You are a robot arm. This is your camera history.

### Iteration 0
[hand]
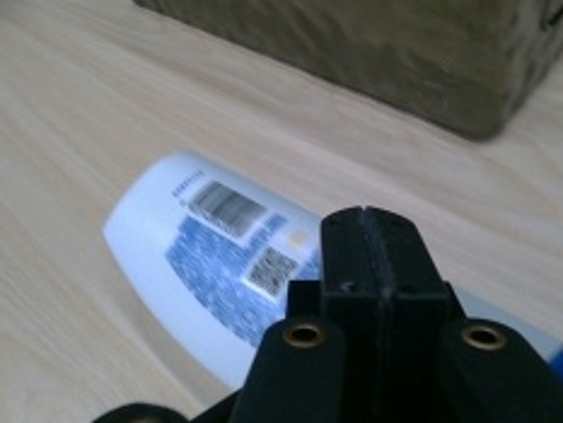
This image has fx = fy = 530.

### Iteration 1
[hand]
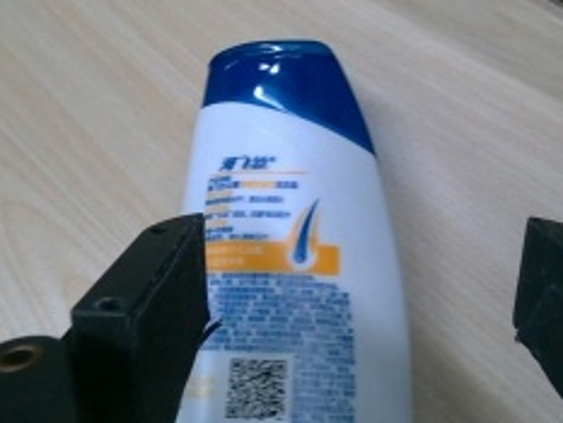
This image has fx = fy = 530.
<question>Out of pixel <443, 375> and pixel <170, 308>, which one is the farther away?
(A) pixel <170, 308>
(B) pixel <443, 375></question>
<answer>(B)</answer>
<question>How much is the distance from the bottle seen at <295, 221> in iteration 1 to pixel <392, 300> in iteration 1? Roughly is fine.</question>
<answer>3 cm</answer>
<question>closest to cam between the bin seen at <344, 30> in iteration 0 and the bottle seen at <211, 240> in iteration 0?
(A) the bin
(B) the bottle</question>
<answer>(B)</answer>
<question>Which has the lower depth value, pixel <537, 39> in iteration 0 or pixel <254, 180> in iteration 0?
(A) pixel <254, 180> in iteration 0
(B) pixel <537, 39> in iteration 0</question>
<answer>(B)</answer>
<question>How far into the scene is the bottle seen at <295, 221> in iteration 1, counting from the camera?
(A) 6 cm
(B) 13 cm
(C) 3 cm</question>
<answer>(B)</answer>
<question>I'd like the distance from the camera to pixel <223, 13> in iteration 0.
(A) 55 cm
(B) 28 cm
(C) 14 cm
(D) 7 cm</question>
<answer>(B)</answer>
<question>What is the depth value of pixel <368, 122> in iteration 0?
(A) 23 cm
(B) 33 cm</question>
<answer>(A)</answer>
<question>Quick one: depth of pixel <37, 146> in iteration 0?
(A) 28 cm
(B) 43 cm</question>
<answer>(A)</answer>
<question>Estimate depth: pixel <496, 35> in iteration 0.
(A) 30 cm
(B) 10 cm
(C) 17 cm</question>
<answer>(C)</answer>
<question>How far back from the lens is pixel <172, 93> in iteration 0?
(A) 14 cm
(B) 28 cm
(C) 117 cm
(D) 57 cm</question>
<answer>(B)</answer>
